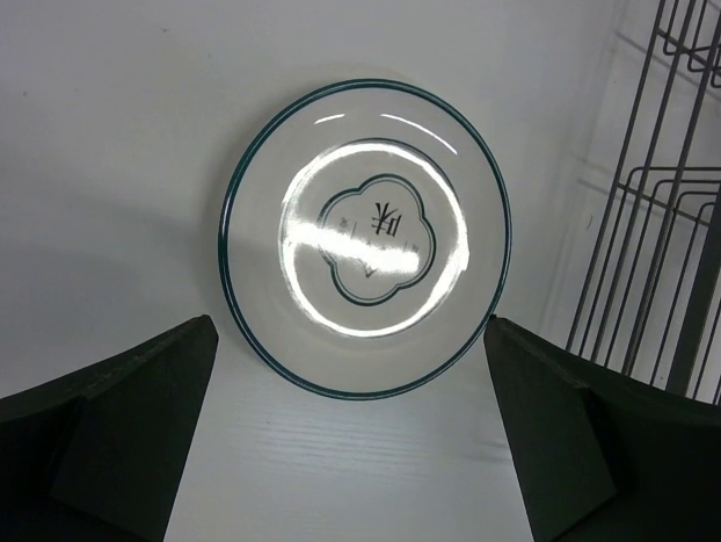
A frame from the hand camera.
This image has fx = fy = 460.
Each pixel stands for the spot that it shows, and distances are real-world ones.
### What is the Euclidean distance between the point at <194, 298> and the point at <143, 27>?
Just about 13.3 cm.

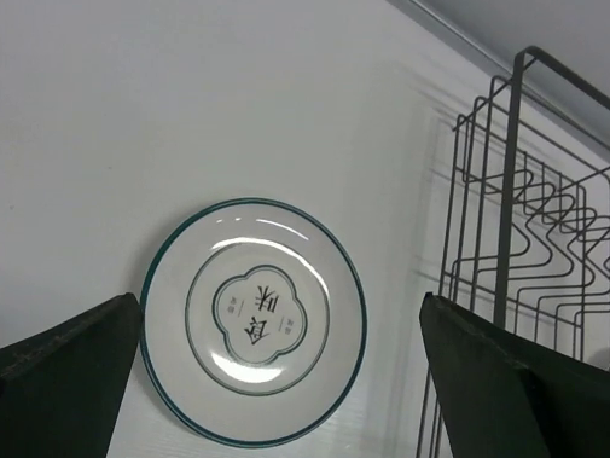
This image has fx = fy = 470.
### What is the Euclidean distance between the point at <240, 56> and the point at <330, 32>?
Just about 10.4 cm.

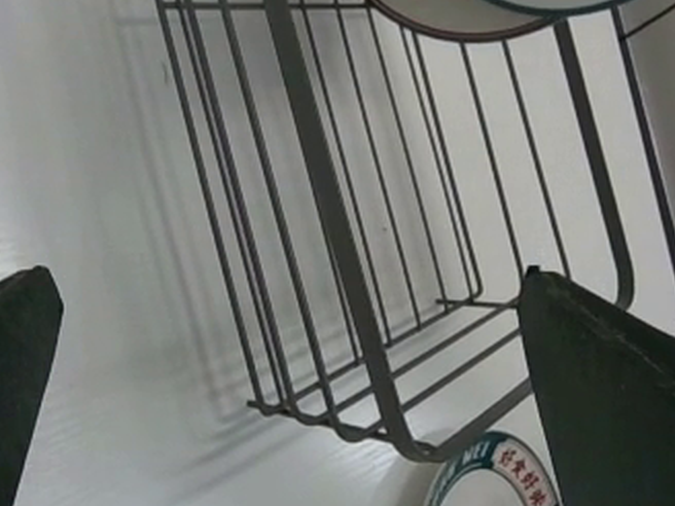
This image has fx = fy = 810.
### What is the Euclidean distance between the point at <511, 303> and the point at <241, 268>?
Just about 20.6 cm.

